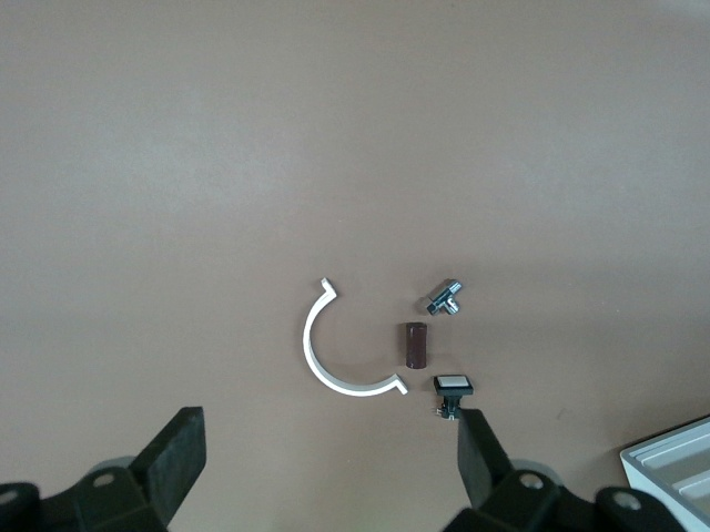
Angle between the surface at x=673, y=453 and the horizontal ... 11 deg
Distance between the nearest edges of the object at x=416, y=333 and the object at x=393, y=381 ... 2 cm
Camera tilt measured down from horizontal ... 82 deg
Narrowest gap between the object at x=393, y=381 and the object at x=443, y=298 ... 10 cm
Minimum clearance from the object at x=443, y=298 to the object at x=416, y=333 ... 2 cm
